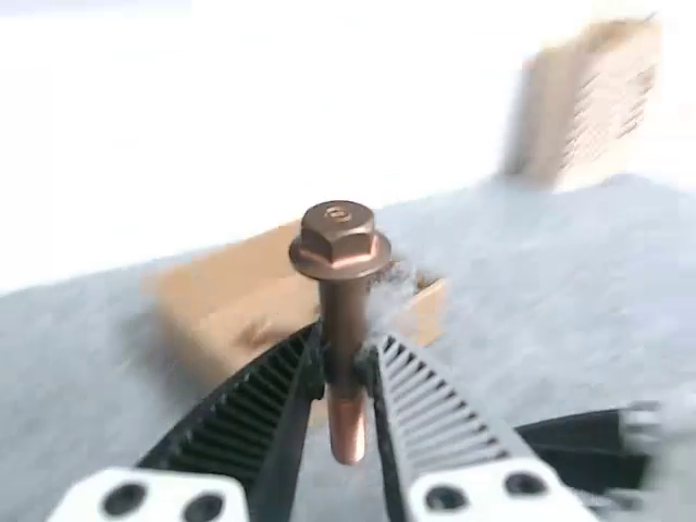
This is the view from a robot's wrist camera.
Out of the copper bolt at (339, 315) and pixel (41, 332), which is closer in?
The copper bolt at (339, 315)

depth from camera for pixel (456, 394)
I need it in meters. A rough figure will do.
Roughly 0.10 m

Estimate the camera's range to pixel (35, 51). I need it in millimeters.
Roughly 354 mm

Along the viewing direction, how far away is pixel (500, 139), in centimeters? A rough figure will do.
Roughly 61 cm

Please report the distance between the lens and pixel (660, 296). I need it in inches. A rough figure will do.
Roughly 16 in

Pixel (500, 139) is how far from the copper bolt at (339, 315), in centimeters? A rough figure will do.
Roughly 56 cm

